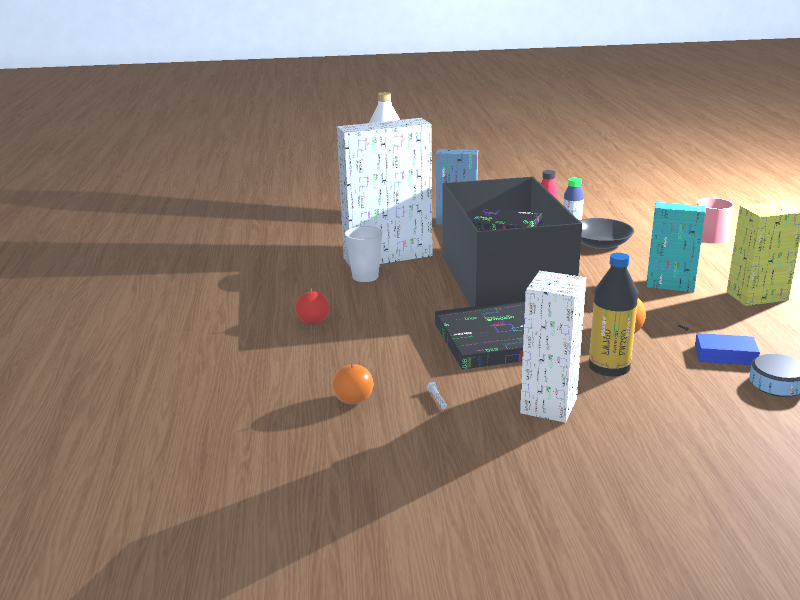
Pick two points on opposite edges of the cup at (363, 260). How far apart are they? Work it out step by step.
Real size ≈ 11.9 cm
Endpoints: (363, 226), (363, 281)
Size in pixels = 281 − 226 = 55 px
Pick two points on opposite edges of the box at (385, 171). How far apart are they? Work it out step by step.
Real size ≈ 30.3 cm
Endpoints: (383, 122), (391, 261)
Size in pixels = √((391 − 383)² + (261 − 122)²) = 139 px
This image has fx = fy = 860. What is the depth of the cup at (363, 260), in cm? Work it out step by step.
Distance = focal length × real size ÷ size in pixels = 860 × 11.9 ÷ 55 = 186.1 cm
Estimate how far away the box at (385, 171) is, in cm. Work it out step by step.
Distance = focal length × real size ÷ size in pixels = 860 × 30.3 ÷ 139 = 187.5 cm
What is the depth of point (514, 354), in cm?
145.5
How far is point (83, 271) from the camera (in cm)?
186.3
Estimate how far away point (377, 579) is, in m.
1.006
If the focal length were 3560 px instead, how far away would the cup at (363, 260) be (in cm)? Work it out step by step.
Distance = focal length × real size ÷ size in pixels = 3560 × 11.9 ÷ 55 = 770.3 cm
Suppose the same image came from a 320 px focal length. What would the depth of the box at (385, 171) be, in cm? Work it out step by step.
Distance = focal length × real size ÷ size in pixels = 320 × 30.3 ÷ 139 = 69.8 cm
